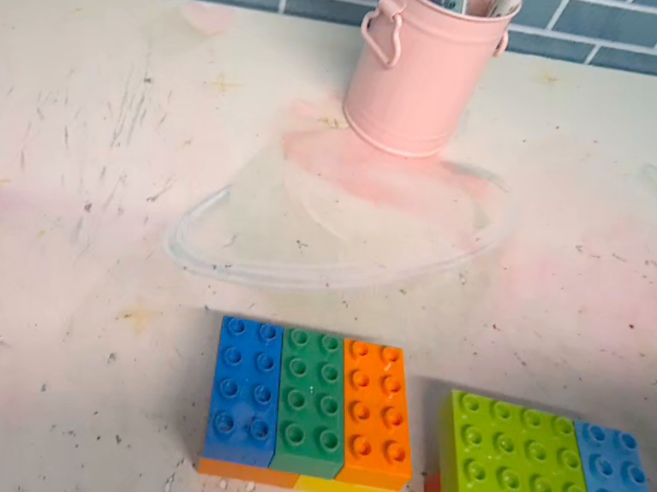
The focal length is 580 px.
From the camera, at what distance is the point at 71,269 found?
0.330m

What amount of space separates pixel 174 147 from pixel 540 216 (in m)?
0.282

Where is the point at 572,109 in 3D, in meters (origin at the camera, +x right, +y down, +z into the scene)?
(0.223, -0.120, 0.573)

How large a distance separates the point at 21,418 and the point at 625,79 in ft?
2.062

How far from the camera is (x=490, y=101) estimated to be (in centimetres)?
54.7

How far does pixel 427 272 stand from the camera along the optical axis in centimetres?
40.2

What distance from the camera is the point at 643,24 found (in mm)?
640

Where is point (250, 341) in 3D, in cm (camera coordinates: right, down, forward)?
(-4.2, 4.6, 29.1)

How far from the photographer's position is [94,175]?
0.377 m

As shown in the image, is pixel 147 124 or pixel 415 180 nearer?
pixel 147 124

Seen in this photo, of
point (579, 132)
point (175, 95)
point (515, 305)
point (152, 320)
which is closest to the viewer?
point (152, 320)

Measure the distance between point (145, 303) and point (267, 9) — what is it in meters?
0.368

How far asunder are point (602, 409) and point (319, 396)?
193 millimetres

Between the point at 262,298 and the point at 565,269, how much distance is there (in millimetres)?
225

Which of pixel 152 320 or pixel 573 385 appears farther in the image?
pixel 573 385

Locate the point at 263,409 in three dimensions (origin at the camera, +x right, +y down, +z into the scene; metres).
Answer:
(-0.033, 0.072, 0.274)

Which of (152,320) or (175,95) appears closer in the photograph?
(152,320)

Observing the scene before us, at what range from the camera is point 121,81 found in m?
0.441

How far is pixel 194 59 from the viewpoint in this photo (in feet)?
1.574

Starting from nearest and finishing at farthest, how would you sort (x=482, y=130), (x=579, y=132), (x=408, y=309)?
(x=408, y=309), (x=482, y=130), (x=579, y=132)

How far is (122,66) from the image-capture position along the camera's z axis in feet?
1.480

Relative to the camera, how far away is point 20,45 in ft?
1.431

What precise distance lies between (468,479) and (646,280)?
0.251m
